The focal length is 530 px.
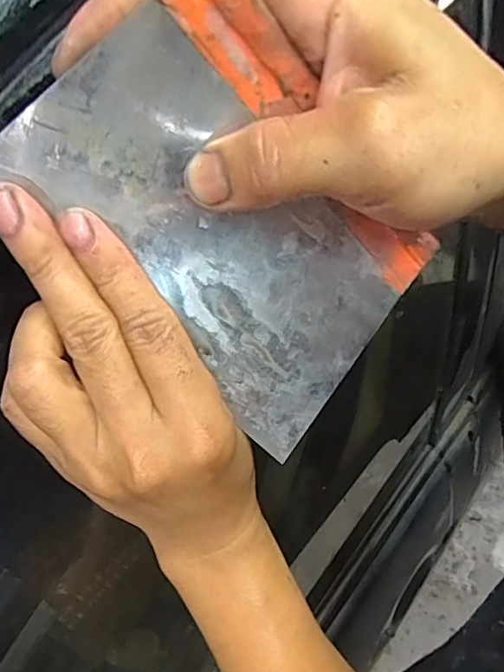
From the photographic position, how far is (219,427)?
182 millimetres

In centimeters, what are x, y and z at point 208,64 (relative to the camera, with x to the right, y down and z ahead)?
(-1.3, -7.5, 17.3)

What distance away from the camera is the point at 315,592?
500 millimetres

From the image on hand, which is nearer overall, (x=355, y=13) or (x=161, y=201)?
(x=355, y=13)

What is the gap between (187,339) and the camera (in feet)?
0.623

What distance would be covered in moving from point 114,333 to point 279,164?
7.3 centimetres

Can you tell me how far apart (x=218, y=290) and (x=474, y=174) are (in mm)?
90

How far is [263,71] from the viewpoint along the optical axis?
176 mm

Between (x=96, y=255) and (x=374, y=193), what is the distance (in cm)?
8.8

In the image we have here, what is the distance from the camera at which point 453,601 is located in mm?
1503

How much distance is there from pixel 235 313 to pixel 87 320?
5.4 centimetres

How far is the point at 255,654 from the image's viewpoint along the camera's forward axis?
228 millimetres

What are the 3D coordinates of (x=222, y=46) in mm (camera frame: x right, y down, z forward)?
(-8, -79, 171)

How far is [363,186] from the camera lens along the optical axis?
16.4cm

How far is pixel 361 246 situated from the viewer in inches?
7.94

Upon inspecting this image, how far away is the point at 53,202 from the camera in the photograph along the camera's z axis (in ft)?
0.605

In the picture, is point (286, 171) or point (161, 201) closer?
point (286, 171)

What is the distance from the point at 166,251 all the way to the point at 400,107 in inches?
3.35

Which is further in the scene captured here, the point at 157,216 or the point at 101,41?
the point at 157,216

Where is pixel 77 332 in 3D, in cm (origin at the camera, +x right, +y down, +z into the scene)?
(-5.7, 0.1, 17.9)

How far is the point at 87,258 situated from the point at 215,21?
0.075 meters
